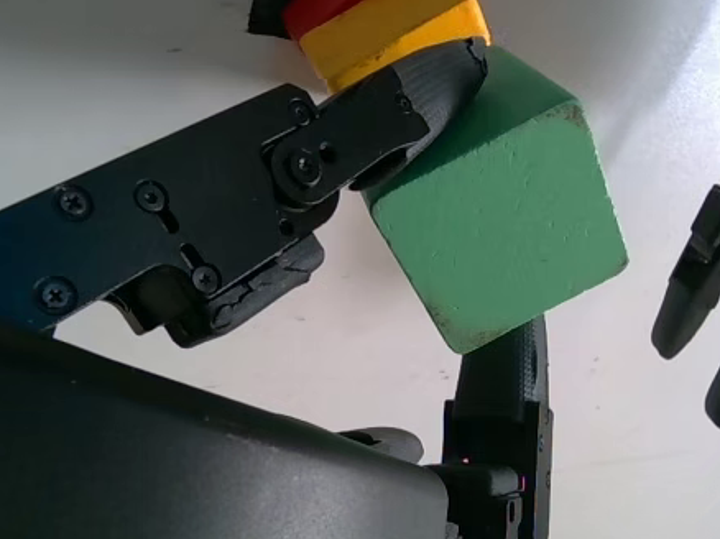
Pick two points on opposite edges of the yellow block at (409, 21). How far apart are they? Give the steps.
Physical size ~ 5.3 cm
Opposite edges: (305, 54), (476, 0)
Apparent size = sqrt((476 - 305)**2 + (54 - 0)**2) = 179 px
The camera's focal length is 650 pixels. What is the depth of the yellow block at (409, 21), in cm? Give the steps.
Distance from the camera = focal length * physical size / apparent size = 650 * 5.3 / 179 = 19.2 cm
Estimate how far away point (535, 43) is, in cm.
28.0
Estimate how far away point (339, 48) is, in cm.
18.6
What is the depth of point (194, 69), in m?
0.252
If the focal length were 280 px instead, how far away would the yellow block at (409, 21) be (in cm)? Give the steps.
Distance from the camera = focal length * physical size / apparent size = 280 * 5.3 / 179 = 8.3 cm
